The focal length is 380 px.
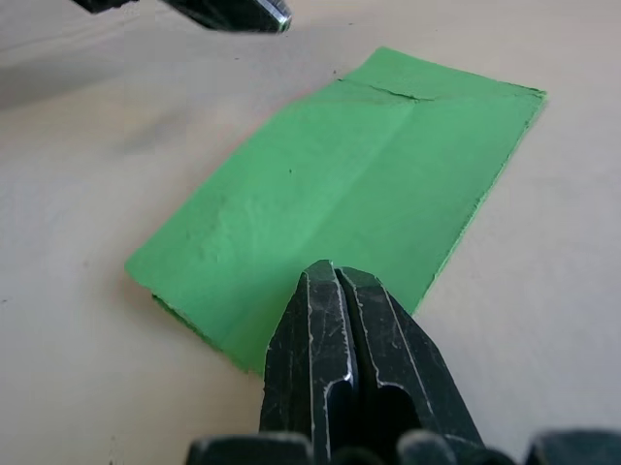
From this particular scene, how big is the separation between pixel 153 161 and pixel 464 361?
125 mm

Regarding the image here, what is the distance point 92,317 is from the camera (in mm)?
107

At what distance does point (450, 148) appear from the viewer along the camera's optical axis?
13.2 cm

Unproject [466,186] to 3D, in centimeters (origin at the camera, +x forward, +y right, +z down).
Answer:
(12.3, 5.0, -1.4)

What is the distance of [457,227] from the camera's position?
0.115m

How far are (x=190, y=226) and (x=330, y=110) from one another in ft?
0.237

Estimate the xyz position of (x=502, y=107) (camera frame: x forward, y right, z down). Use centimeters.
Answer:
(14.3, 7.2, -4.7)

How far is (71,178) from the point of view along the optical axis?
0.144m

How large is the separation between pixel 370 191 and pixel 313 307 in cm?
6.2

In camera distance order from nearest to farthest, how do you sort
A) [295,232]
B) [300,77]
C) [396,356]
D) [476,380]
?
[396,356]
[476,380]
[295,232]
[300,77]

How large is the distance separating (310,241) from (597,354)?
0.078 meters

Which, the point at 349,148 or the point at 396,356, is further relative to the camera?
the point at 349,148

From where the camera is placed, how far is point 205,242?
0.112 meters

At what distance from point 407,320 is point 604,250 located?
7.5 centimetres

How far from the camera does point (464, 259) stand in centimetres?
10.9

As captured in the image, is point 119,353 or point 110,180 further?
point 110,180

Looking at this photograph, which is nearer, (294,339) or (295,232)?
(294,339)

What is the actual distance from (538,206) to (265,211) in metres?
0.084

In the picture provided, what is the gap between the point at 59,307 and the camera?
110 mm

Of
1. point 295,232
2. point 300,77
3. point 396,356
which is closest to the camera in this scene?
point 396,356

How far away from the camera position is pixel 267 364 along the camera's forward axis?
0.216 feet

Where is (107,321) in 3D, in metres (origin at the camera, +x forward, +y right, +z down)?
(0.106, -0.057, 0.026)

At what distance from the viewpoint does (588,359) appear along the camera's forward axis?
0.293 ft
